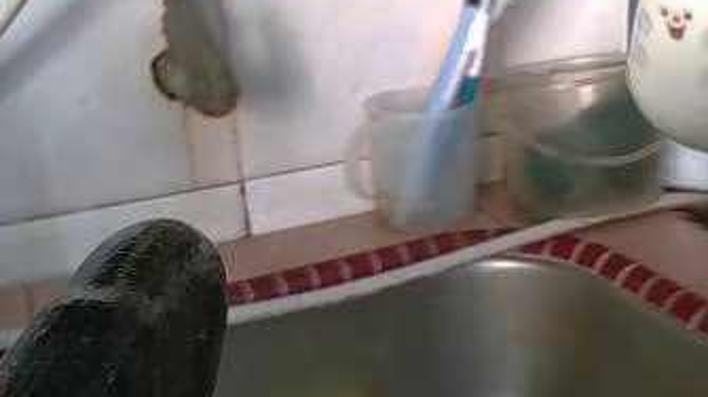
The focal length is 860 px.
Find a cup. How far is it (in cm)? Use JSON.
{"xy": [417, 153], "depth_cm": 51.6}
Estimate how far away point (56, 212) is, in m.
0.49
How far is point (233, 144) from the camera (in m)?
0.53
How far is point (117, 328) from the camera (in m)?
0.07
